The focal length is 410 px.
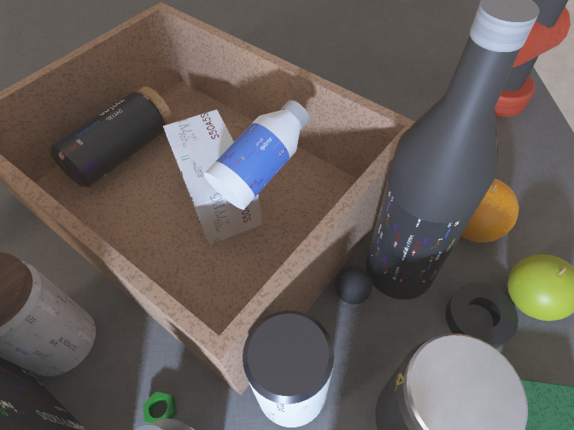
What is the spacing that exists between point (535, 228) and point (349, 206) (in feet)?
0.89

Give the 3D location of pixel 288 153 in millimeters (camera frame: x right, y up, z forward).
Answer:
(2, 60, 407)

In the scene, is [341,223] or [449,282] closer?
[341,223]

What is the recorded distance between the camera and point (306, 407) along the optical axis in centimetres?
30.2

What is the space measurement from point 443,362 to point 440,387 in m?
0.02

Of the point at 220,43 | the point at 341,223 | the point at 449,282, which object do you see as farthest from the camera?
the point at 220,43

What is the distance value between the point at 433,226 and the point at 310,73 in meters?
0.25

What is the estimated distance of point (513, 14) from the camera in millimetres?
210

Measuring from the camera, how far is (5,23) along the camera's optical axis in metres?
0.77

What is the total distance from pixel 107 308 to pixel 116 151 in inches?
7.69

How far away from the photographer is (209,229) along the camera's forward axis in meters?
0.46

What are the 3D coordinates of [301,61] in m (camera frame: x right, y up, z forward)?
(0.024, 0.254, 0.682)

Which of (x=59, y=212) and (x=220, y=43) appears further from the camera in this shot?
(x=220, y=43)

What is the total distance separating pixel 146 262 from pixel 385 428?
0.996ft

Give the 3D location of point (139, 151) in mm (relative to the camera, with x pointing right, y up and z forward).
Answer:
(-202, 88, 573)

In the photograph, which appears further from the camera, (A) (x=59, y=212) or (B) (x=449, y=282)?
(B) (x=449, y=282)

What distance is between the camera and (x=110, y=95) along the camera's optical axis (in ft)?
1.87

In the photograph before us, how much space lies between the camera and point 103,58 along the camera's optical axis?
21.02 inches

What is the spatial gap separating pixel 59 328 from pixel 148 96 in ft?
1.03

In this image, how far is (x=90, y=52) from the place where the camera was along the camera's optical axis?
0.52 meters

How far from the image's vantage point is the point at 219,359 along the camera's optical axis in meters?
0.29

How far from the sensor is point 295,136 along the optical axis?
1.336 ft

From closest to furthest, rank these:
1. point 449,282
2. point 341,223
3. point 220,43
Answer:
point 341,223 < point 449,282 < point 220,43
